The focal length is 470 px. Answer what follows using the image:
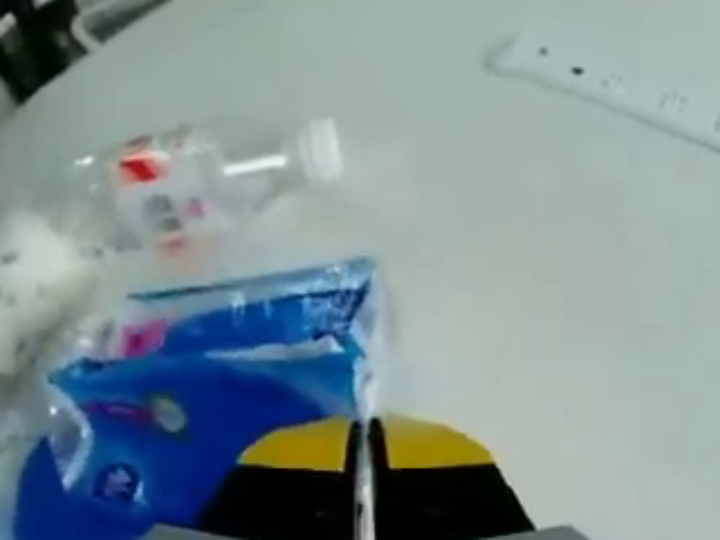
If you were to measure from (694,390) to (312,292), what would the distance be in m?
0.161

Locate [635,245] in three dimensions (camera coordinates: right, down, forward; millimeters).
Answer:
(131, -8, 199)

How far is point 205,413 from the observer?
5.92 inches

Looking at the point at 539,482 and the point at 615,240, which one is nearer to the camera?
the point at 539,482

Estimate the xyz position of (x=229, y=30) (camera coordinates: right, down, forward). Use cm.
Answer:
(-12.7, -23.0, 40.7)

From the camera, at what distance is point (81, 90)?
1.328 ft

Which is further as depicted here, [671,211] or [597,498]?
[671,211]

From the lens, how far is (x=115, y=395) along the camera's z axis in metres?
0.159

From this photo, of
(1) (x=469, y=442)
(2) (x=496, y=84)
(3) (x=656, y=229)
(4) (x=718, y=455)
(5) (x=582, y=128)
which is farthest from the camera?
(2) (x=496, y=84)

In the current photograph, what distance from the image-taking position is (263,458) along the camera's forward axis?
8.8 centimetres

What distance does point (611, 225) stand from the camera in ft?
0.685

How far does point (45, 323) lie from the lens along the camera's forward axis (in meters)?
0.213

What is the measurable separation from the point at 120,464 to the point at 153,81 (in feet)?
1.120

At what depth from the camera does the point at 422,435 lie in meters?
0.101

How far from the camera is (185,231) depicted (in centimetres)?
23.1

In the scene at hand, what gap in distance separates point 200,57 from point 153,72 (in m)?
0.049

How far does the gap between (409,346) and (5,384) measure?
0.226 metres

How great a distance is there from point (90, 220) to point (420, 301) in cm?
17.1

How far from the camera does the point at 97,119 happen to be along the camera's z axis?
0.358 meters

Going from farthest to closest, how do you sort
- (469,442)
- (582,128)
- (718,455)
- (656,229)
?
(582,128) > (656,229) > (718,455) > (469,442)

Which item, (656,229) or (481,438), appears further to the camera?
(656,229)

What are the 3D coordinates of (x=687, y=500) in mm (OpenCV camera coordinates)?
(122, 92, 132)

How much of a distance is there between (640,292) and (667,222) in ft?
0.152
